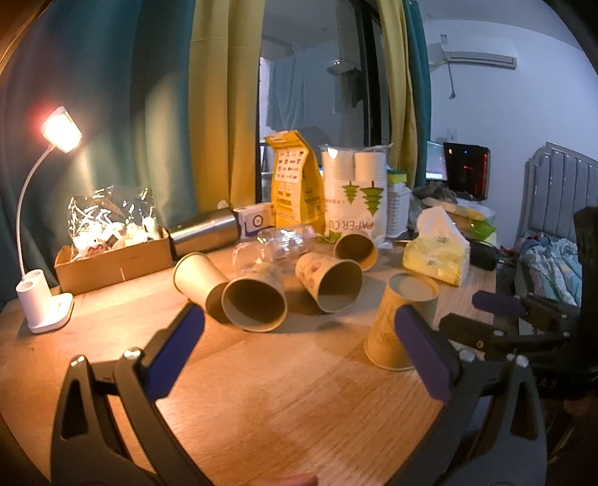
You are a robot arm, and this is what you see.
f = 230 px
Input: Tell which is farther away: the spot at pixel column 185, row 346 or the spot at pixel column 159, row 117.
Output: The spot at pixel column 159, row 117
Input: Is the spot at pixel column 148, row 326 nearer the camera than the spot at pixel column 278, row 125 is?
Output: Yes
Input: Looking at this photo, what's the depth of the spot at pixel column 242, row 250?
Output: 37.9 cm
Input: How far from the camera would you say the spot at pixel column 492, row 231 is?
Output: 43.6 cm
